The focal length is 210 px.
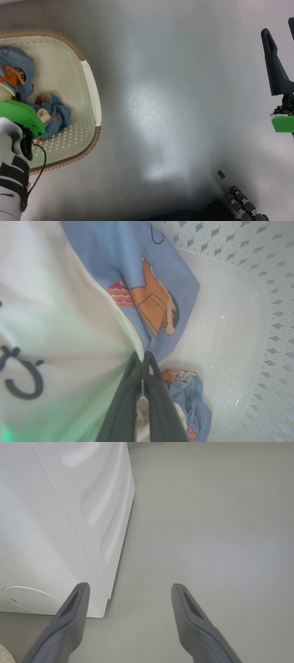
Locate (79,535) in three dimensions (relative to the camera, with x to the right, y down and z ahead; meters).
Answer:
(-0.095, -0.024, 0.287)

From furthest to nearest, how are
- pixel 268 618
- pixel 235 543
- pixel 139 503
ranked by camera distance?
pixel 139 503
pixel 235 543
pixel 268 618

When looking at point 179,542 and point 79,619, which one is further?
point 179,542

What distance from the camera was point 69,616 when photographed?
77 mm

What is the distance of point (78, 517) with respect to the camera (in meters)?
0.289

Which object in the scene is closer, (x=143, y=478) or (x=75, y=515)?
(x=75, y=515)

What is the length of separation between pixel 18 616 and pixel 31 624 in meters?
0.040

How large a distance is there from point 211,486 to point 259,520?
194 mm

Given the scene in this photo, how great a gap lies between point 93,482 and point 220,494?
40.2 centimetres

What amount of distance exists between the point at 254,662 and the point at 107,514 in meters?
0.351

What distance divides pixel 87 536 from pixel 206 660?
0.275m

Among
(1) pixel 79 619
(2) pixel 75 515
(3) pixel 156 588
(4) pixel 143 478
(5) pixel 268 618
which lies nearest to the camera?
(1) pixel 79 619

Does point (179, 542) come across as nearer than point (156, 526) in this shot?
Yes

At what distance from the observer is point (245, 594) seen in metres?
0.390

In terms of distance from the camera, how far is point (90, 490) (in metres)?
0.329

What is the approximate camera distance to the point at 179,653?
0.328 meters

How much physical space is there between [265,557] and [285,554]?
37mm

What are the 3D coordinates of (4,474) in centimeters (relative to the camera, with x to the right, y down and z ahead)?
(-11.9, -6.6, 16.6)

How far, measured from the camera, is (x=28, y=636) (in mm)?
369

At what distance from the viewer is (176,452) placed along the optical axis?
0.854 metres

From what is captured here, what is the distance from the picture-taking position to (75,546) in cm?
27.6

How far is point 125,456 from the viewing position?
56.4 cm

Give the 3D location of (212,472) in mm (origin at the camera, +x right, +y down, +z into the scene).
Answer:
(209, -254, 713)
